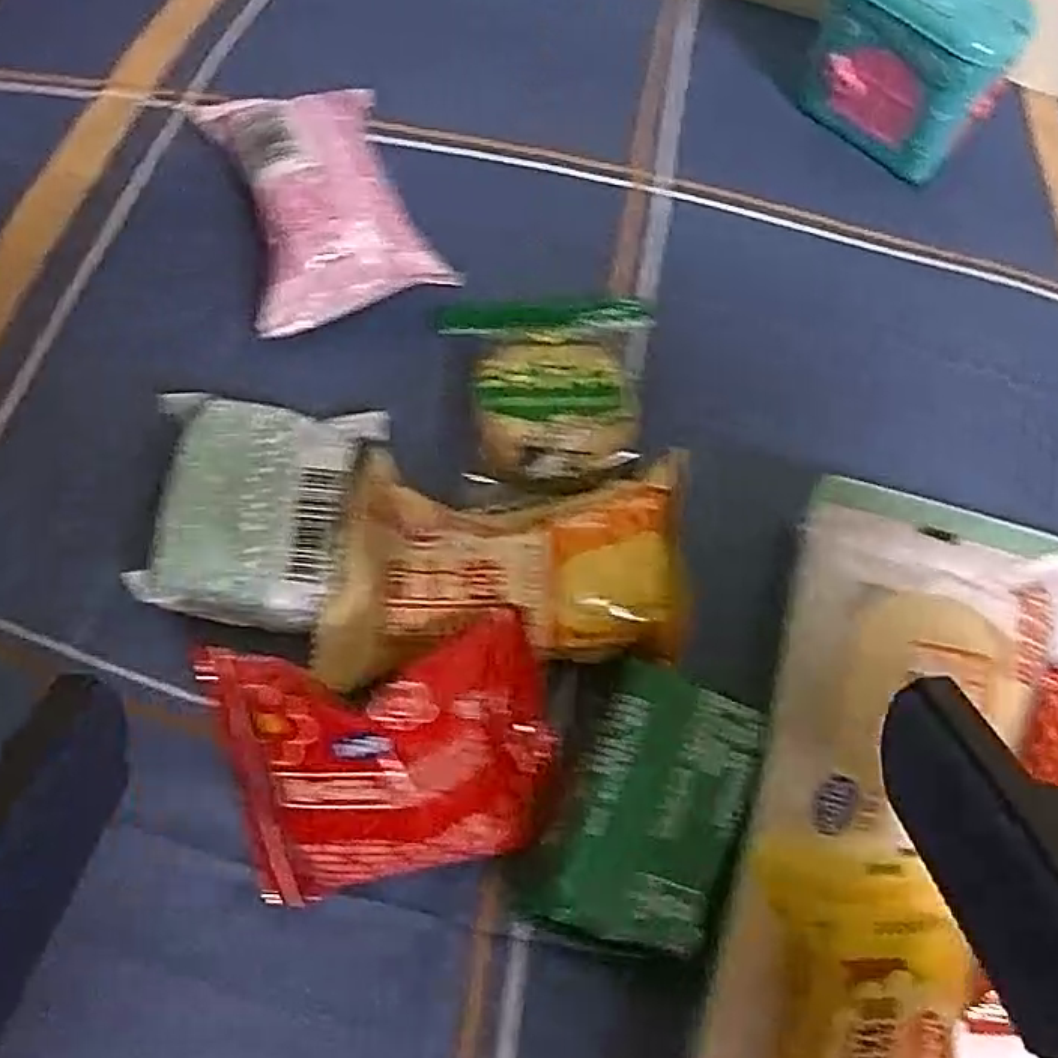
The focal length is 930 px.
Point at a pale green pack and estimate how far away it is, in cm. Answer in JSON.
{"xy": [242, 528], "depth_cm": 24.6}
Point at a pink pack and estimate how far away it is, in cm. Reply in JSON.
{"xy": [325, 212], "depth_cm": 29.3}
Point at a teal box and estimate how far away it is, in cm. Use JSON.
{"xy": [918, 62], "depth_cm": 32.4}
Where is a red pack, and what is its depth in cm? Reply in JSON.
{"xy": [377, 768], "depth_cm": 19.8}
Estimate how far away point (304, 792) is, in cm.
20.1
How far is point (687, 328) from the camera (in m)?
0.32
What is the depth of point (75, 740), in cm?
8.8
